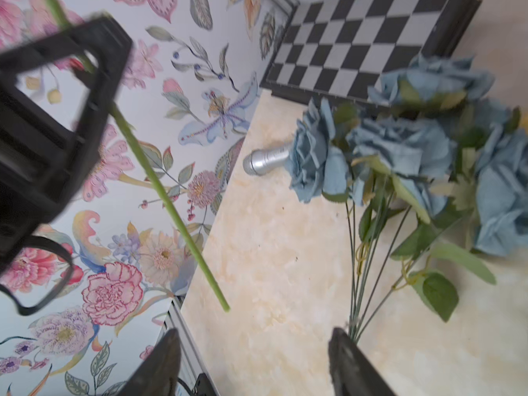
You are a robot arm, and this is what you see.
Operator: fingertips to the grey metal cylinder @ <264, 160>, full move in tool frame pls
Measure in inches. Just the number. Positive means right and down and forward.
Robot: [0.6, 2.6, 15.4]
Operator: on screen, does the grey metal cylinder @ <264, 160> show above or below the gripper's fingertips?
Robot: above
